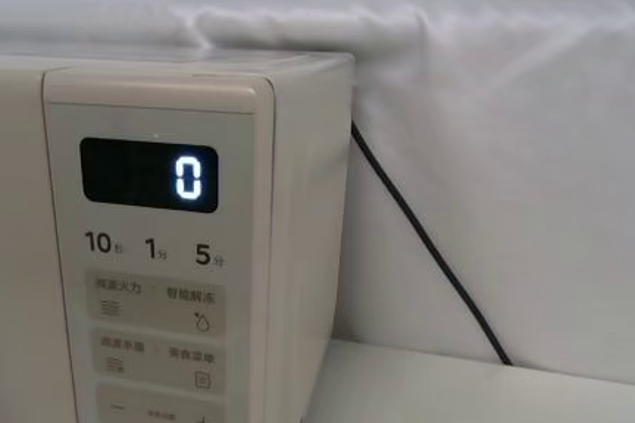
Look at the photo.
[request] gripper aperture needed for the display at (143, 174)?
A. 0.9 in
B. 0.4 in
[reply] A
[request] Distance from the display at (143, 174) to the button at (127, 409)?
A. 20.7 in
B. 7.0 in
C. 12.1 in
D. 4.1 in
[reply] D
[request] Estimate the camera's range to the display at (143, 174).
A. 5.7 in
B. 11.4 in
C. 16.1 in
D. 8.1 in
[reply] D
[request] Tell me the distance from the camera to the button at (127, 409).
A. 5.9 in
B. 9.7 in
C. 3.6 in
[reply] B
